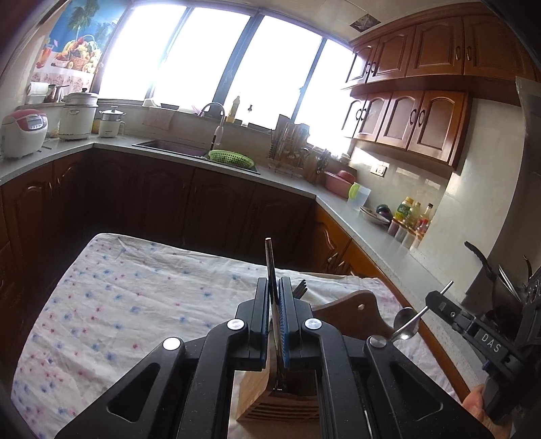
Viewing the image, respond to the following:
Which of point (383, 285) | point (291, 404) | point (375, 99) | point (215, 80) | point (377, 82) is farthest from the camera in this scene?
point (215, 80)

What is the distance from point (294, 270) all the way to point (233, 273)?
2.879 ft

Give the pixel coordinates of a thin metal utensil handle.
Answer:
(268, 257)

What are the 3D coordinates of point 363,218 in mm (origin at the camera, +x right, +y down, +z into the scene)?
(501, -70, 1091)

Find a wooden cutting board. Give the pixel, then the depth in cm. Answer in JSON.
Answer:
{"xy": [354, 315], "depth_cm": 16.5}

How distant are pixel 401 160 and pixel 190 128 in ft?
5.084

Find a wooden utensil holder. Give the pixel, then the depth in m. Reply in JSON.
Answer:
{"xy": [280, 402], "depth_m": 0.123}

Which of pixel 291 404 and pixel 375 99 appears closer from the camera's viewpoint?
pixel 291 404

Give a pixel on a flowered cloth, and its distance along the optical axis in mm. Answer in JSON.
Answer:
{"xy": [118, 304], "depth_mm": 236}

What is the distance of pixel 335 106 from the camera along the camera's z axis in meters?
1.624

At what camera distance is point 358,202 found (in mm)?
1232

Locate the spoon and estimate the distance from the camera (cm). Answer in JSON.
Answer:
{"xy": [406, 318], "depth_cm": 17.6}

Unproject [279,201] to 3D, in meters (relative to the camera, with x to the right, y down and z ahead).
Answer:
(0.030, -0.170, 1.184)

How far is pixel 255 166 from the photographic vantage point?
1.341 m

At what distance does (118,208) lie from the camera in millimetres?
1010

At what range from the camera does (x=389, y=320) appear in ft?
1.386

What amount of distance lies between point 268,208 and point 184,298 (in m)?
0.926

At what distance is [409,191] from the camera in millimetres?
1127

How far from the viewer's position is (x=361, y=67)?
1.149m

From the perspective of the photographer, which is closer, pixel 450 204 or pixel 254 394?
pixel 254 394

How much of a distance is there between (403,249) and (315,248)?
0.460m

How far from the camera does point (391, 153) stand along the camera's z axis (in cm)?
117.8
